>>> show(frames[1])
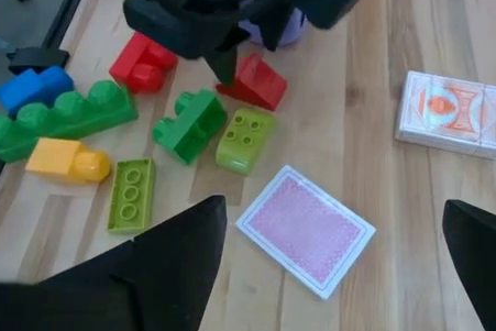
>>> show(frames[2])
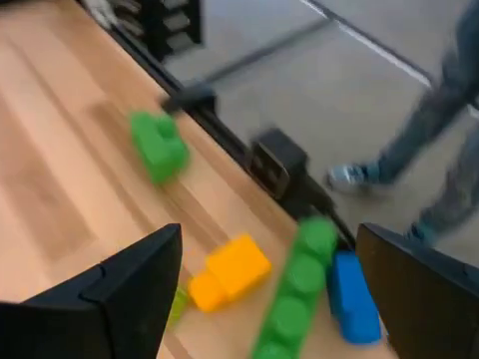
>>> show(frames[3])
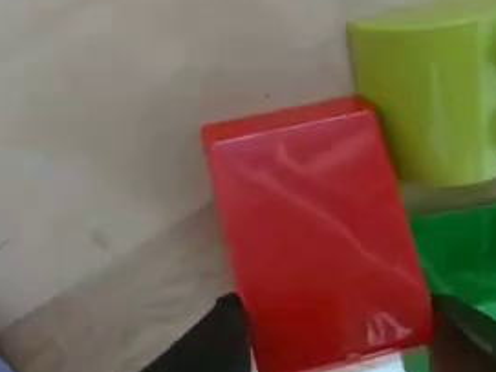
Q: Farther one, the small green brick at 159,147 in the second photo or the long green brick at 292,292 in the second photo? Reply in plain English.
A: The small green brick is more distant.
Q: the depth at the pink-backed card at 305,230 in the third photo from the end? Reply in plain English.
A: Around 27.9cm.
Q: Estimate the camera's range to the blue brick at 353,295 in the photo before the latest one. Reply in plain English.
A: It's 22.1cm away.
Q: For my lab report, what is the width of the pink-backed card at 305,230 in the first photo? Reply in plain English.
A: Somewhere near 9.1cm.
